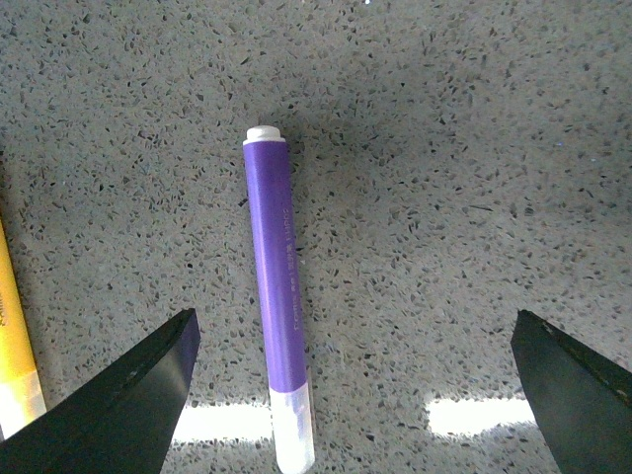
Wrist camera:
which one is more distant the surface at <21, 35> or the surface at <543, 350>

the surface at <21, 35>

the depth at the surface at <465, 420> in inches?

about 6.0 in

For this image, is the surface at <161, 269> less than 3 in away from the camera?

no

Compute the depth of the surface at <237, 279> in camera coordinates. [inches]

about 6.2 in

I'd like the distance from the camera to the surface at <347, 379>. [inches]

about 6.1 in

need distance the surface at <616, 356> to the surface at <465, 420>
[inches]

about 2.4 in

